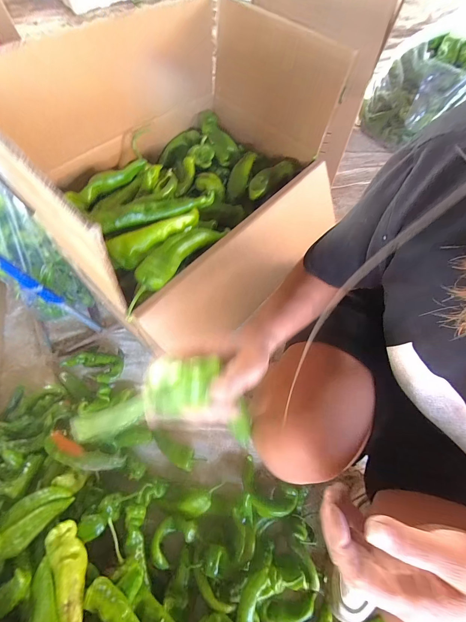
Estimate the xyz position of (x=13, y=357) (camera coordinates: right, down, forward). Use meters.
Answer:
(-0.661, 0.141, 0.811)

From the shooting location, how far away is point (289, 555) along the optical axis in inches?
23.24

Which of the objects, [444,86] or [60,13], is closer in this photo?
[444,86]

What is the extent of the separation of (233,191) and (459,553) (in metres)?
0.62

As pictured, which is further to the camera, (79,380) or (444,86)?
(444,86)

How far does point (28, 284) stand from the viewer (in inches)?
20.61

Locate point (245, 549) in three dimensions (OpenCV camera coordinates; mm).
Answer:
(26, 486, 550)

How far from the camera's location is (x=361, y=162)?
115.4cm

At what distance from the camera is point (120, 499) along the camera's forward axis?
22.92 inches

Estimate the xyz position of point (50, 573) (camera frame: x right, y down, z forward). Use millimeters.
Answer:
(-315, 452, 465)

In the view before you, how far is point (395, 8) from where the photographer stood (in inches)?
24.68

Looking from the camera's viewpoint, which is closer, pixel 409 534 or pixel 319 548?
pixel 409 534

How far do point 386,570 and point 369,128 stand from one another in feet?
4.67

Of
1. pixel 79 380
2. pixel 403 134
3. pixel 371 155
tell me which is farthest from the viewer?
pixel 371 155

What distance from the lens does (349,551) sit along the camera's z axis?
0.20 meters

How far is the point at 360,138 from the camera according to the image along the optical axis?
3.845ft

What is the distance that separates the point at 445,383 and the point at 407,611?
16.5cm

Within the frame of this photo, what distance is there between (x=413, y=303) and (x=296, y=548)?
594mm

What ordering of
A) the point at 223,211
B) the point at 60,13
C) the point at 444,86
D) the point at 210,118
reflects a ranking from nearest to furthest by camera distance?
the point at 223,211 → the point at 210,118 → the point at 444,86 → the point at 60,13

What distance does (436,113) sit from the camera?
92.7 cm

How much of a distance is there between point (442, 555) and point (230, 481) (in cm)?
56.0

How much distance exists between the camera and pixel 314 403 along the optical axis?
29.4cm

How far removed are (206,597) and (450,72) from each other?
5.259 ft
